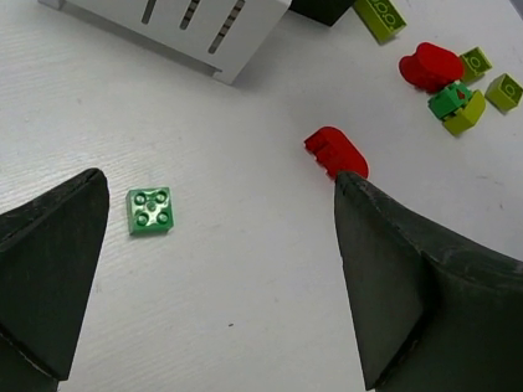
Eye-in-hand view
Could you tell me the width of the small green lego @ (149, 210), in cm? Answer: To grasp the small green lego @ (149, 210), the gripper must open about 3.4cm.
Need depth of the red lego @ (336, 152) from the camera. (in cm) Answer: The camera sees the red lego @ (336, 152) at a depth of 44.3cm.
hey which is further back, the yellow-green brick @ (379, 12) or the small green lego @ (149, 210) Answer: Of the yellow-green brick @ (379, 12) and the small green lego @ (149, 210), the one with the larger depth is the yellow-green brick.
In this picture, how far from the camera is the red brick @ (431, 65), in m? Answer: The red brick @ (431, 65) lies at roughly 0.528m from the camera.
